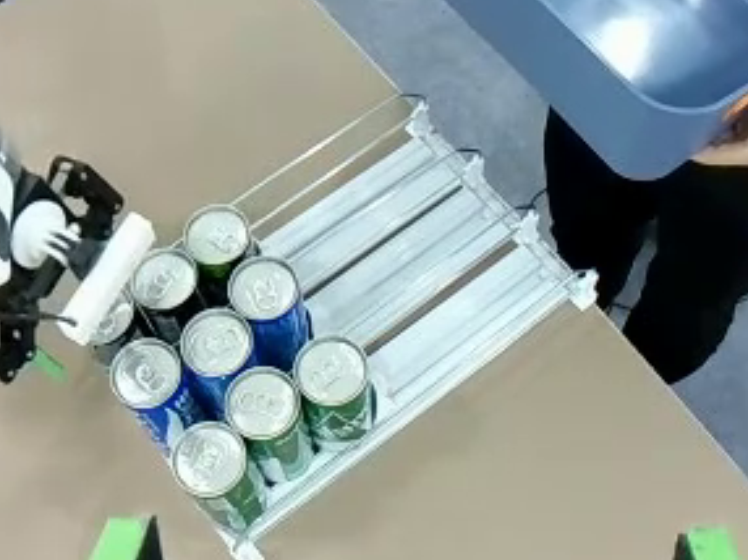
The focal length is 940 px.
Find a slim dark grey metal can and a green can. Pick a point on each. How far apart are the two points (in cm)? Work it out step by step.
Slim dark grey metal can: pixel (221, 242), depth ~ 70.4 cm
Green can: pixel (336, 385), depth ~ 63.9 cm
Gap in the image plane ~ 13.7 cm
Depth gap = 70.4 - 63.9 = 6.5 cm
Straight-line distance = sqrt(gap in the image plane**2 + depth gap**2) = sqrt(13.7**2 + 6.5**2) = 15.2 cm
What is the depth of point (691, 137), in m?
0.536
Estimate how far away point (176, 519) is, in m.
0.737
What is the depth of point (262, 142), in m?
0.890
